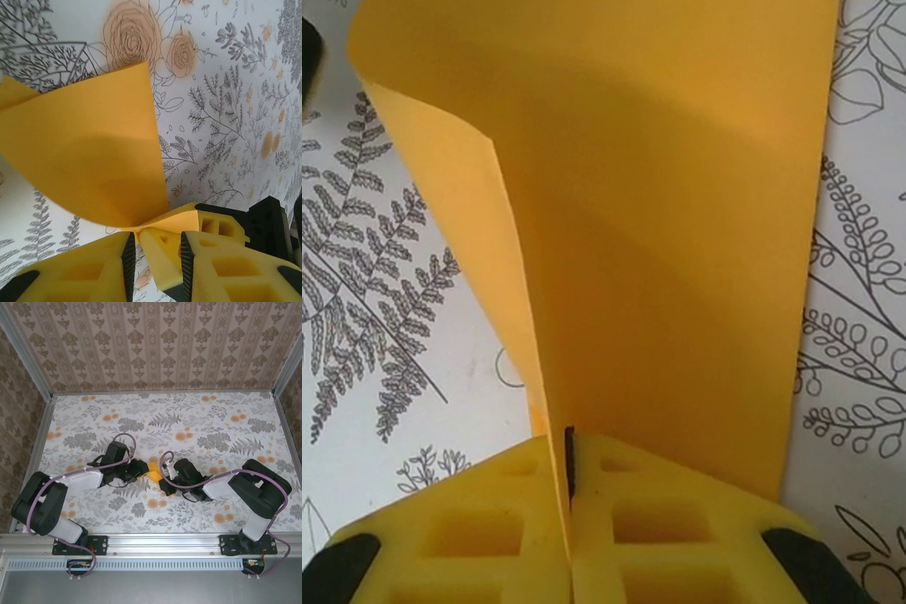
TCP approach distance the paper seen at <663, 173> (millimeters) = 30
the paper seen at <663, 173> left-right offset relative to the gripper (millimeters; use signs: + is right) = 17
